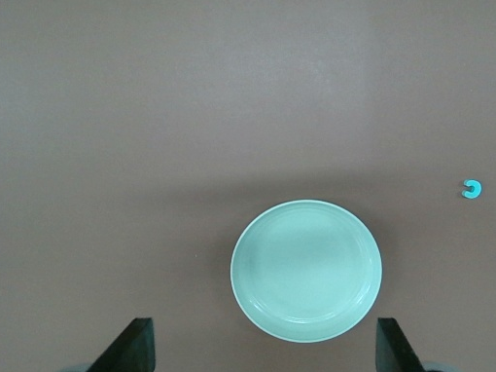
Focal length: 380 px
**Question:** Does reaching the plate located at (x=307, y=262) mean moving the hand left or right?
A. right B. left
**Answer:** A. right

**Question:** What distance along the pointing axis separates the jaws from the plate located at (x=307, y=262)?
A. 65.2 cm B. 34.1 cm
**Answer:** B. 34.1 cm

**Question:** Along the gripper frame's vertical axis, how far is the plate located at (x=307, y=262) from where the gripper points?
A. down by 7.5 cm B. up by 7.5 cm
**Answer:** A. down by 7.5 cm

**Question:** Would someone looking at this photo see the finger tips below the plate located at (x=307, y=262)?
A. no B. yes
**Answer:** B. yes

